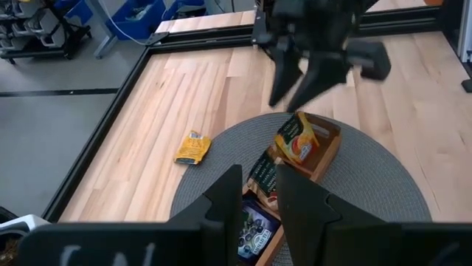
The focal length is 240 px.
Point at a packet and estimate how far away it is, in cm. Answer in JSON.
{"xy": [297, 142], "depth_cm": 35.6}
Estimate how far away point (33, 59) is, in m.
2.81
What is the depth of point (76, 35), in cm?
273.9
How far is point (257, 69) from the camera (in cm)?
57.0
